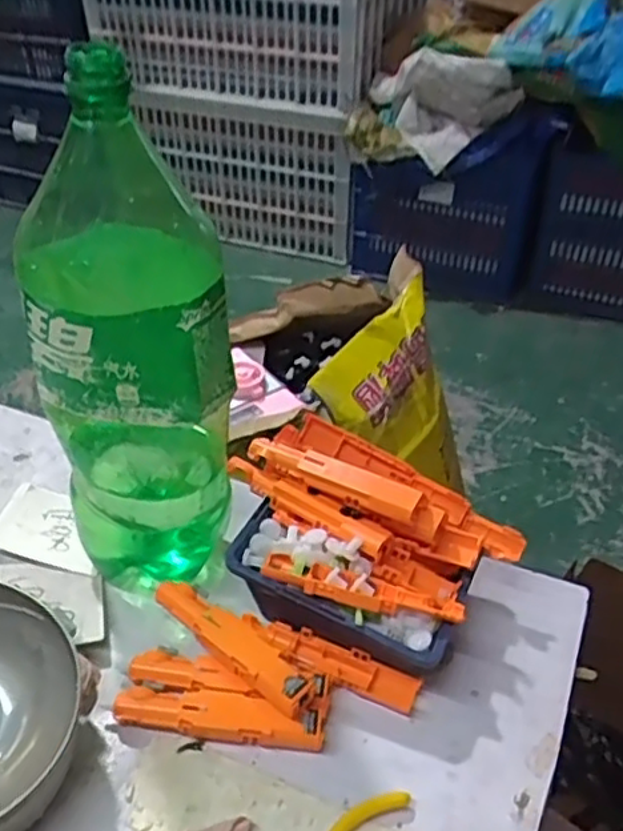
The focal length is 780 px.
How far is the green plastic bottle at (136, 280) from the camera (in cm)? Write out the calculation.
Opposite edges: (81, 41), (180, 583)
Physical size ≈ 32.5 cm
Size in the image = sqrt((180 - 81)^2 + (583 - 41)^2) = 551 px
Depth = focal length * physical size / size in the image = 780 * 32.5 / 551 = 46.0 cm
